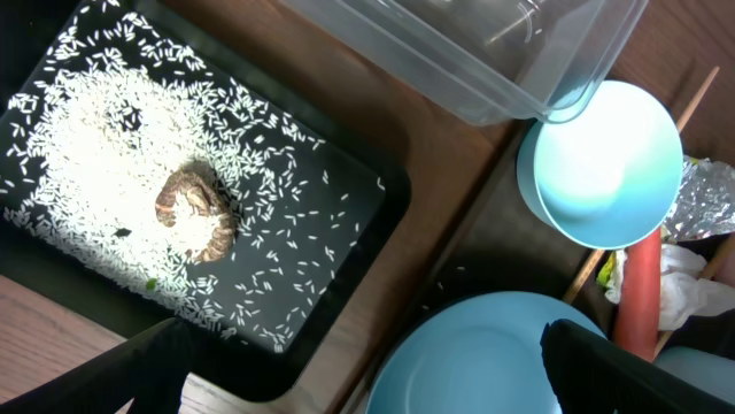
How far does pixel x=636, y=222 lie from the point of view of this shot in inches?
10.9 inches.
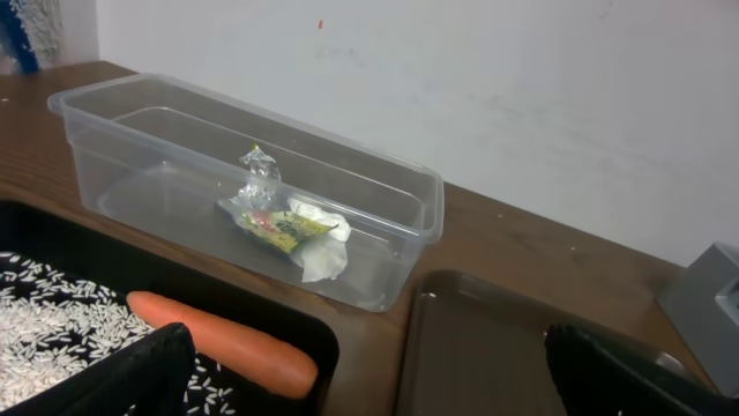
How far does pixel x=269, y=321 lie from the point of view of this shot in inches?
10.1 inches.
